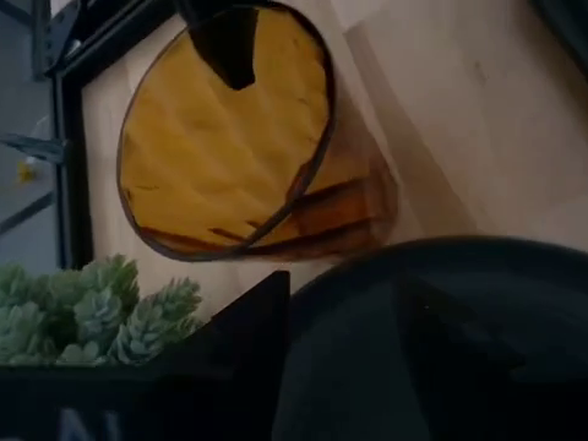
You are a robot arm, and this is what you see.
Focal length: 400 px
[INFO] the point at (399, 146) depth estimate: 0.211 m
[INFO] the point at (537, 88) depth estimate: 0.181 m
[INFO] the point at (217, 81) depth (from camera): 0.159 m
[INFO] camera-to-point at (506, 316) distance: 0.148 m
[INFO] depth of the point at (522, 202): 0.175 m
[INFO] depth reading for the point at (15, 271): 0.177 m
